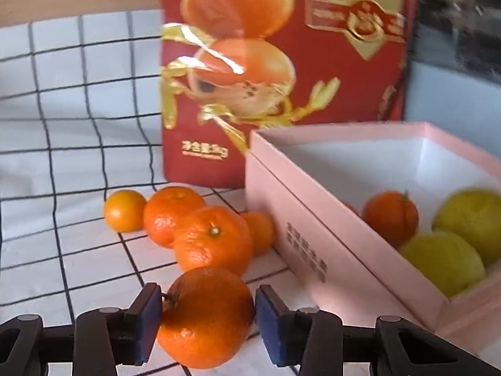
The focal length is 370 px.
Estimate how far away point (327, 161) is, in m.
0.298
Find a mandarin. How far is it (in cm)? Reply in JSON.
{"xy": [212, 237], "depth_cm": 20.7}
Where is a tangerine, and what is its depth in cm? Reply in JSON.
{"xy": [209, 308], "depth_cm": 13.9}
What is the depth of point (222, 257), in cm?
20.5
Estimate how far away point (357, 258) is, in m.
0.165
